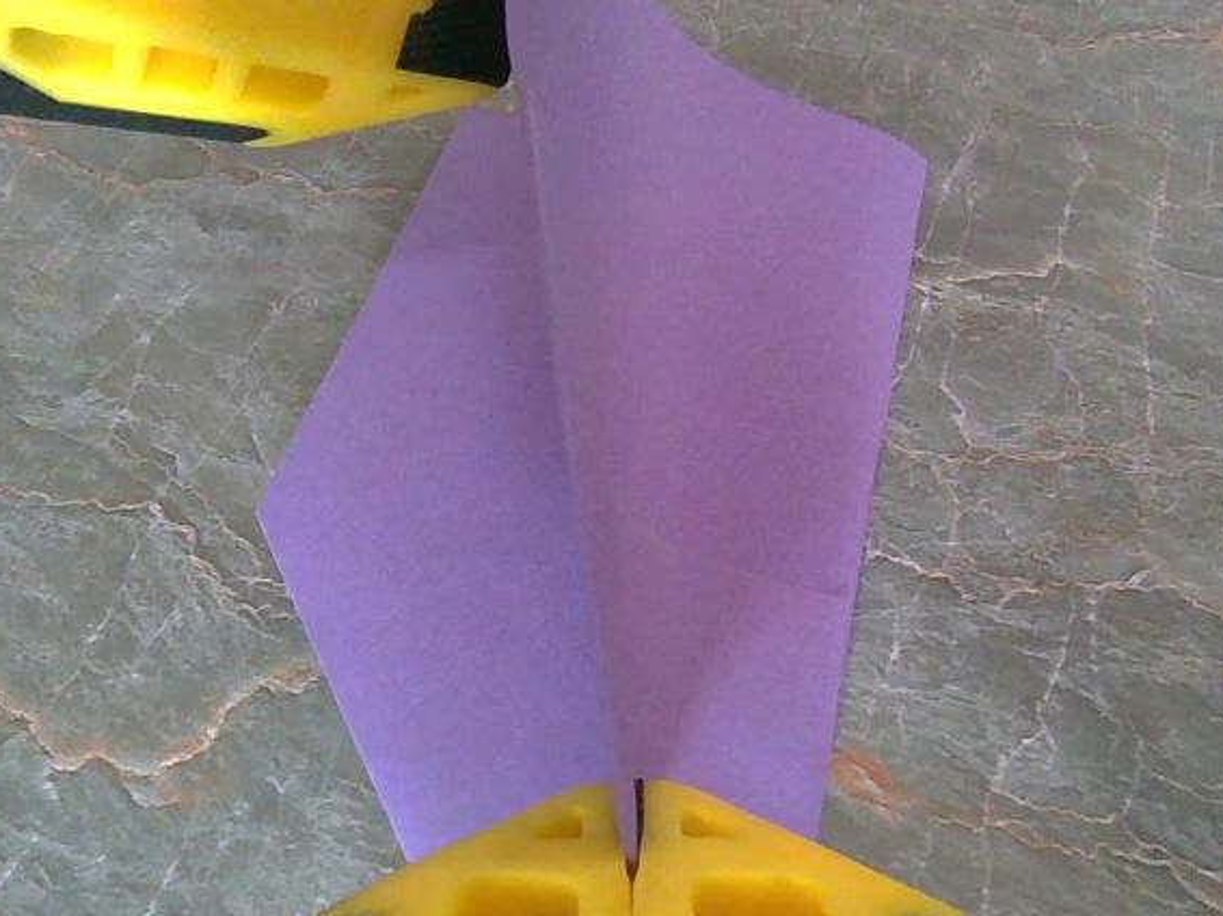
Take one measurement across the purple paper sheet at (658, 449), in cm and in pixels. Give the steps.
True size: about 9.7 cm
Edge pixels: (317, 393), (870, 484)
Size in pixels = sqrt((870 - 317)^2 + (484 - 393)^2) = 560 px
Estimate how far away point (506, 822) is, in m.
0.080
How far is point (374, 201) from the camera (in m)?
0.173
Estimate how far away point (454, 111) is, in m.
0.182
